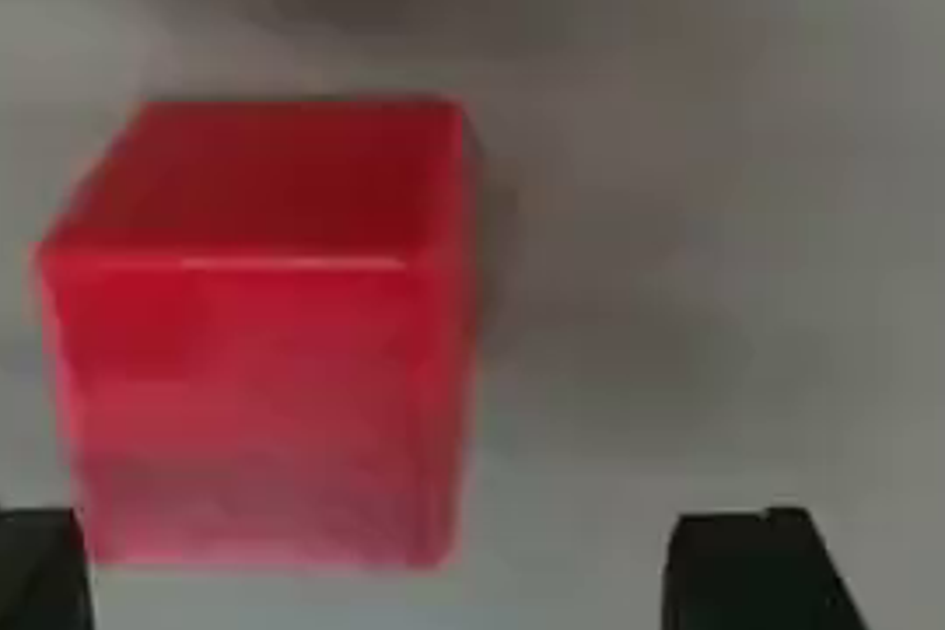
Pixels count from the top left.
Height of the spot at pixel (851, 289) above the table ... 0 cm
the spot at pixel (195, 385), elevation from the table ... 5 cm
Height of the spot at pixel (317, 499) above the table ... 5 cm
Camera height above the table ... 19 cm
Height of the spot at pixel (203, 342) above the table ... 5 cm
